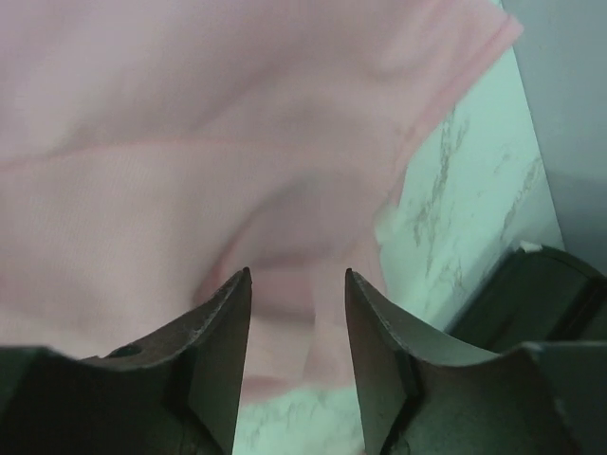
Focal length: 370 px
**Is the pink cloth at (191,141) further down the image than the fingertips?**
No.

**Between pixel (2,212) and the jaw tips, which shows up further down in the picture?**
In the picture, the jaw tips appear further down.

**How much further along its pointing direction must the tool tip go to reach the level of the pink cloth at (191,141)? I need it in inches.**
Estimated 1.0 in.

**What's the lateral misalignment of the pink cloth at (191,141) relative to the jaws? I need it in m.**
Approximately 0.036 m left.

